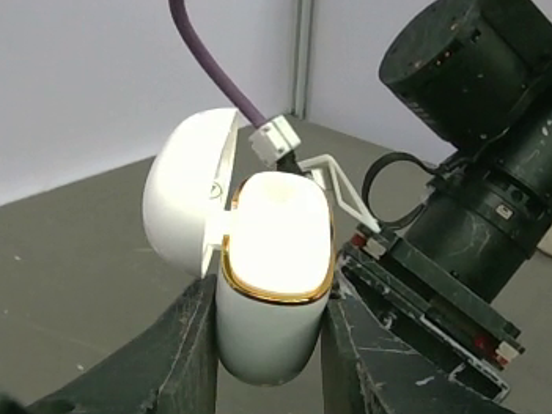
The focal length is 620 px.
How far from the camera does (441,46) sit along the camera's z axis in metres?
0.272

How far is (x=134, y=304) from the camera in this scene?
559 millimetres

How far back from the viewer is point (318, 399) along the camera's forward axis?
46.6 cm

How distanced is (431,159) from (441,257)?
687mm

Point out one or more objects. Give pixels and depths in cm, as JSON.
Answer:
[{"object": "white case", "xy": [274, 265], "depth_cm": 11.9}]

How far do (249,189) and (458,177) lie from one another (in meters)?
0.205

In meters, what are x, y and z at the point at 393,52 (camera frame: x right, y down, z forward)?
(0.058, -0.077, 0.307)

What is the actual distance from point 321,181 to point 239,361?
20.6 centimetres

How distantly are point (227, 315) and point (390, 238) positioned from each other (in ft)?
0.609

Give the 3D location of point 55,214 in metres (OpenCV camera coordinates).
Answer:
(-0.254, 0.009, 0.703)

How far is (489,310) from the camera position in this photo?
0.950ft

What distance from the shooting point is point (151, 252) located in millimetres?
643

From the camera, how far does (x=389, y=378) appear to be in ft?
0.282

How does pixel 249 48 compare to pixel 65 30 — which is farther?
pixel 249 48

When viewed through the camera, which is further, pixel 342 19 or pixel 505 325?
pixel 342 19

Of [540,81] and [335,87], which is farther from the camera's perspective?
[335,87]

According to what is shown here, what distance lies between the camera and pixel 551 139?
0.298 meters

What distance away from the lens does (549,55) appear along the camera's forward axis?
0.285 m
